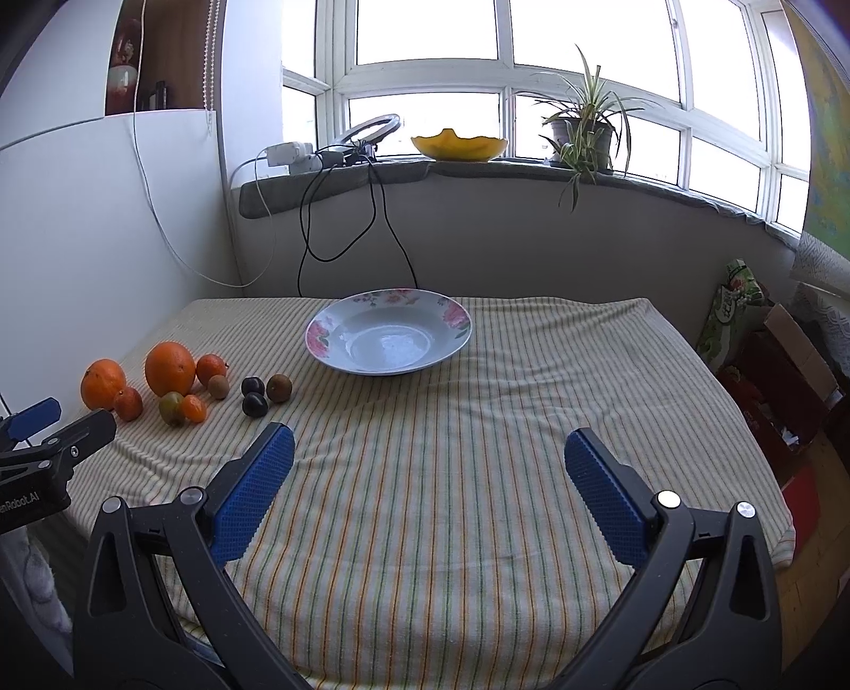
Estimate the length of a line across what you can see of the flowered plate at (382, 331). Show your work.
Physical span ~ 17.6 cm
Opposite edges: (305, 341), (470, 322)
Span in the image = sqrt((470 - 305)**2 + (341 - 322)**2) = 166 px
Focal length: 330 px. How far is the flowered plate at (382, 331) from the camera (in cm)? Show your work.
Depth = focal length * physical span / span in the image = 330 * 17.6 / 166 = 35.0 cm
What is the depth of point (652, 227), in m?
0.539
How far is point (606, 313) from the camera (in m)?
0.396
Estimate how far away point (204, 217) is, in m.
0.538
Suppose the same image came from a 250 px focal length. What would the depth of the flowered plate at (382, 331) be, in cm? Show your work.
Depth = focal length * physical span / span in the image = 250 * 17.6 / 166 = 26.5 cm
